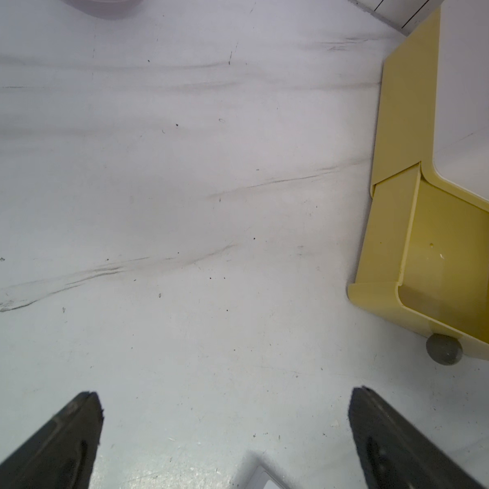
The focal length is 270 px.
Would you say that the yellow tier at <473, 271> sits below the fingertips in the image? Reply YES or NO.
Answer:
NO
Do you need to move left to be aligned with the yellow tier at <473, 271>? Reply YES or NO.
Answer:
NO
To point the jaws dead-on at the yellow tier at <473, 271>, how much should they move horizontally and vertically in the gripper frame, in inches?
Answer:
right: 12.7 inches; down: 3.7 inches
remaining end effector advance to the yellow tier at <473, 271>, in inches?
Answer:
9.1 inches
